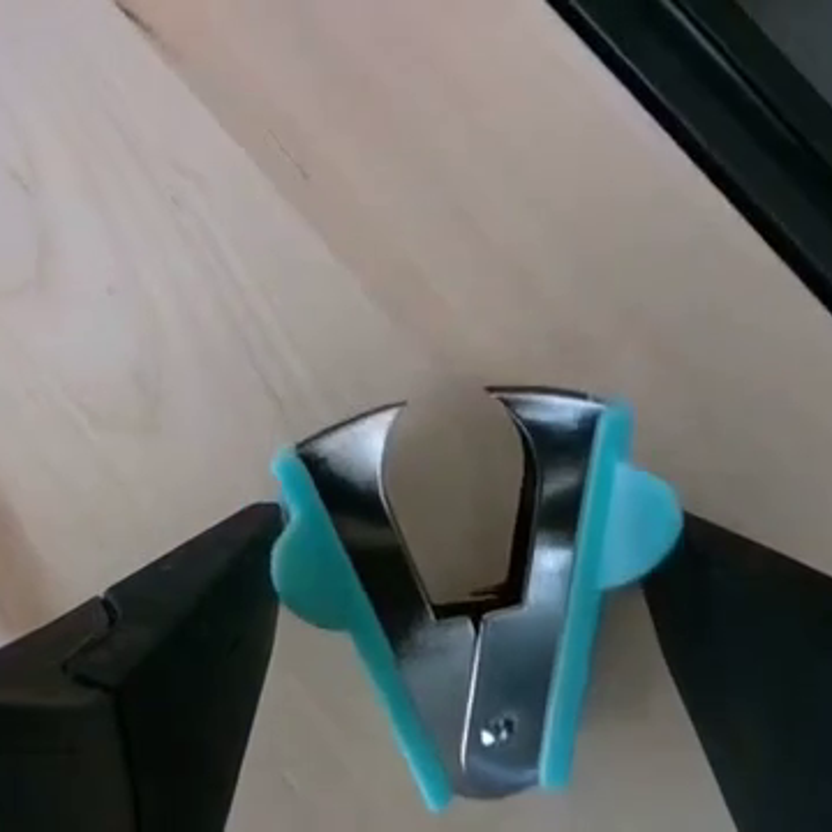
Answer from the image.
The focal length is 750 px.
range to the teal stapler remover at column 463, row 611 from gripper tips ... 11mm.
